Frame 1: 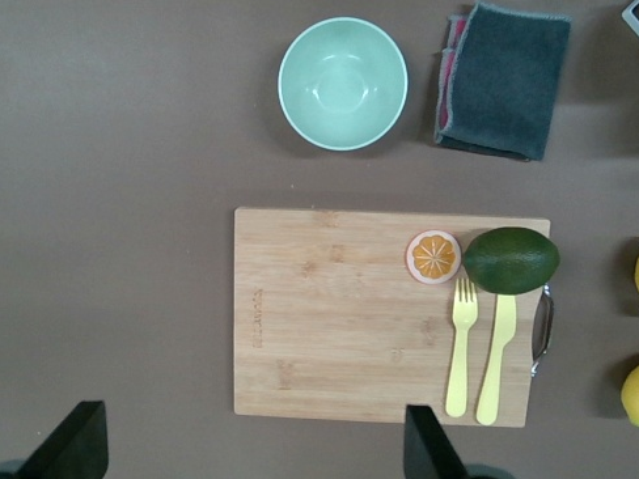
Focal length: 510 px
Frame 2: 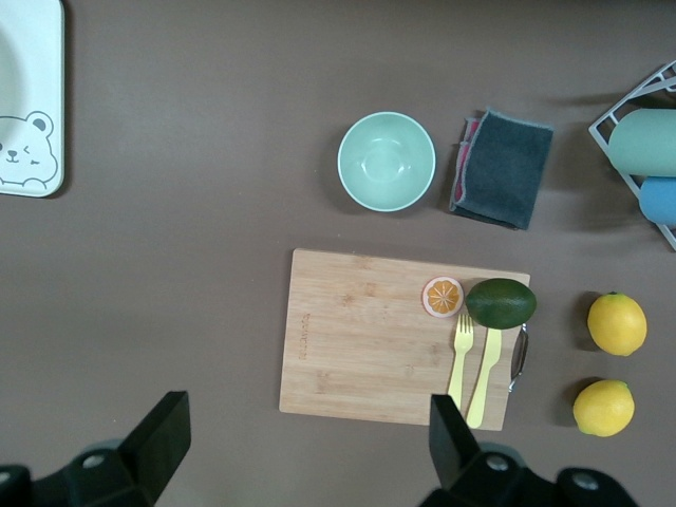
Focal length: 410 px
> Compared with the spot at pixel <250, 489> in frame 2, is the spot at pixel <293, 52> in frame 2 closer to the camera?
yes
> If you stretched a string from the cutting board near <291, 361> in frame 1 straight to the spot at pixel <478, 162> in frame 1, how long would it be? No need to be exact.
0.30 meters
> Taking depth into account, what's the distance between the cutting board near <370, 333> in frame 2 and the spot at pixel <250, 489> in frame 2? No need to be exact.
0.31 meters
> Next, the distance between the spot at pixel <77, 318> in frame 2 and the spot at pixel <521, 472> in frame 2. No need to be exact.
0.64 meters
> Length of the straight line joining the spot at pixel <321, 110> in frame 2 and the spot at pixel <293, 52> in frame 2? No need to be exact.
0.08 meters
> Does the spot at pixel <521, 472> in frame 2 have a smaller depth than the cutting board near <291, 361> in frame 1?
yes
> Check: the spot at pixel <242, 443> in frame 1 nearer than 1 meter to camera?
yes
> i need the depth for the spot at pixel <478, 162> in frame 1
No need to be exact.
0.54 meters
